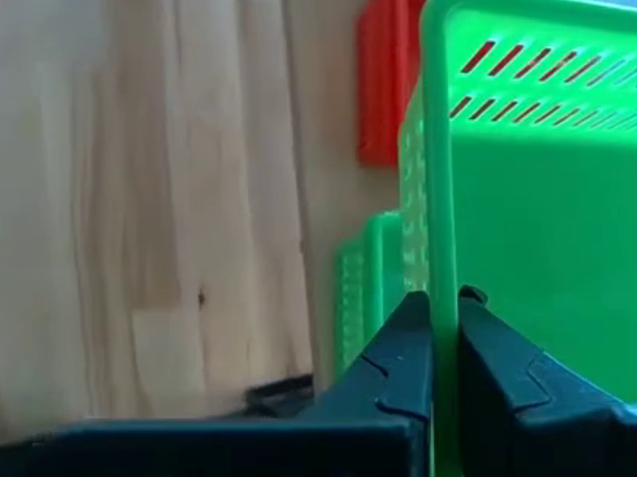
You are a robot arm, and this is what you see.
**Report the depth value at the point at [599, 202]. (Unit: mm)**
In this image, the depth of the point at [599, 202] is roughly 169 millimeters.

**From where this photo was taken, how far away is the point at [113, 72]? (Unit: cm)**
The point at [113, 72] sits 38.5 centimeters from the camera.

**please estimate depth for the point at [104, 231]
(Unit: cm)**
Measured from the camera, the point at [104, 231] is 38.2 centimeters away.

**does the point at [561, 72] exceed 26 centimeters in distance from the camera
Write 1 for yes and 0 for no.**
0

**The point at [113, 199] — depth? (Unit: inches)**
The point at [113, 199] is at a depth of 15.1 inches.

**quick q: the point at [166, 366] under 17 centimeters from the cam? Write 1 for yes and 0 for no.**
0

